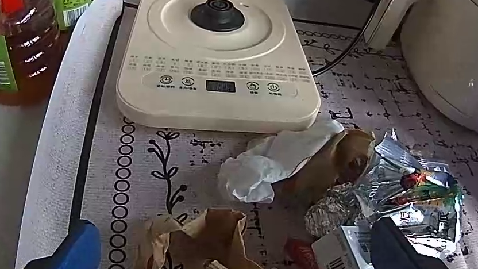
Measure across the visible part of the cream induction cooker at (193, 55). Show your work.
True size: about 16.7 cm
Edge pixels: (126, 51), (307, 64)
Size in the image = sqrt((307 - 126)^2 + (64 - 51)^2) = 181 px
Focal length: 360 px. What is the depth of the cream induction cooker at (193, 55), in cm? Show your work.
Distance from the camera = focal length * true size / size in the image = 360 * 16.7 / 181 = 33.2 cm
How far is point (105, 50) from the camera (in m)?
0.34
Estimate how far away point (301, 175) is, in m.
0.24
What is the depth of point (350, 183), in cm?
21.8
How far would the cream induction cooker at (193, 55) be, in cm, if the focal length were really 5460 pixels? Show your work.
Distance from the camera = focal length * true size / size in the image = 5460 * 16.7 / 181 = 503.8 cm
